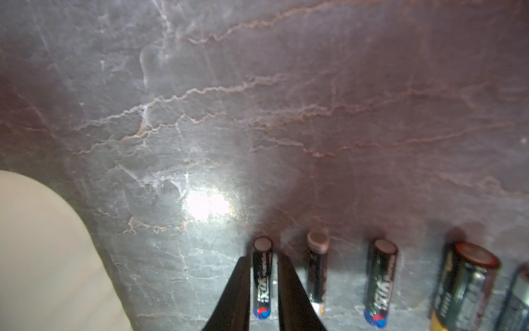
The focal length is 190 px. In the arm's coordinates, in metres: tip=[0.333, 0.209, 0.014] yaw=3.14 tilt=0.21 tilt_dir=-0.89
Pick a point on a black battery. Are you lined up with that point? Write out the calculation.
Black battery: pixel (262, 286)
Going straight down, the gripper lands at: (262, 268)
Gap right in the image ≈ 0.001 m
Gap up in the image ≈ -0.005 m
Image right, in the arm's axes = (cos(yaw), sin(yaw)) = (cos(3.14), sin(3.14)) = (-1.000, 0.002)
Image up, in the arm's axes = (-sin(yaw), cos(yaw)) = (-0.002, -1.000)
Move = gap right × image right + gap up × image up = 0.001 × (-1.000, 0.002) + (-0.005) × (-0.002, -1.000) = (-0.001, 0.005) m
Target = tip + move = (0.333, 0.209) + (-0.001, 0.005) = (0.332, 0.214) m
Length of the move = √((-0.001)² + 0.005²) = 0.005 m
Lined up (within 0.02 m)? 0.005 < 0.02, so yes
